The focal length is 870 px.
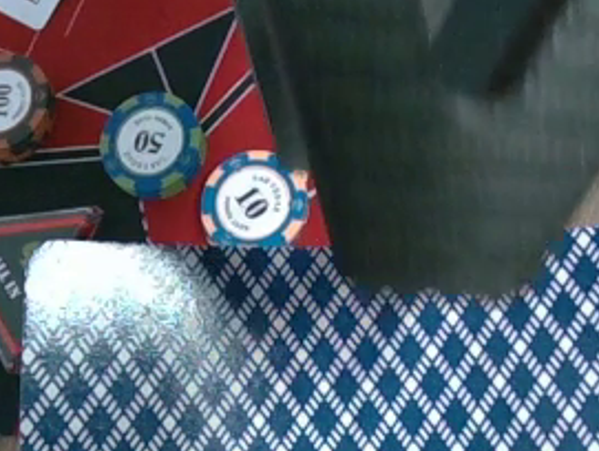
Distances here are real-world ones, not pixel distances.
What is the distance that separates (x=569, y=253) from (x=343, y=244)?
0.081 feet

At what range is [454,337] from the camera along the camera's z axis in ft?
0.253

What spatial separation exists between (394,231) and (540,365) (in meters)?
0.022

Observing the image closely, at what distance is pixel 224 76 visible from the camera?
0.347 meters

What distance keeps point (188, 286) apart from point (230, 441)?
15 millimetres

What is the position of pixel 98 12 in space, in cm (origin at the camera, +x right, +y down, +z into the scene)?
(-8.2, -8.7, 36.7)

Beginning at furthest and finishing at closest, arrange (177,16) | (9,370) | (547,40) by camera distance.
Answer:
(177,16) > (9,370) > (547,40)

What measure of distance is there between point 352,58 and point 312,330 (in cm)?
3.0

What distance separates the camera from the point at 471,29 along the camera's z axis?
330mm

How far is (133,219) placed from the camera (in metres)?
0.338

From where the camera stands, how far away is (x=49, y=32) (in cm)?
36.9

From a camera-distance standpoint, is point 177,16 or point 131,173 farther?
point 177,16

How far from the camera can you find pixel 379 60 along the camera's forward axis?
0.194 feet

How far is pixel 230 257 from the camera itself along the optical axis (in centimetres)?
8.3

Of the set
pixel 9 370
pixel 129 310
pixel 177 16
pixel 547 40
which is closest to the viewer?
pixel 547 40

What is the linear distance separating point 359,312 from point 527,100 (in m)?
0.028

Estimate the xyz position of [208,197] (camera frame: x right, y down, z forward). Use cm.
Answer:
(-3.3, -1.0, 32.4)

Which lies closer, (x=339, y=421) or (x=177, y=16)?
(x=339, y=421)

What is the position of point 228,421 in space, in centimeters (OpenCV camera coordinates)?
(-0.6, 1.8, 7.8)

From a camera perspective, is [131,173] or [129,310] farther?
[131,173]

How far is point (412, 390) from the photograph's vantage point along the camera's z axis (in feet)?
0.252

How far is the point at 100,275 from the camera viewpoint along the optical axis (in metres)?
0.081
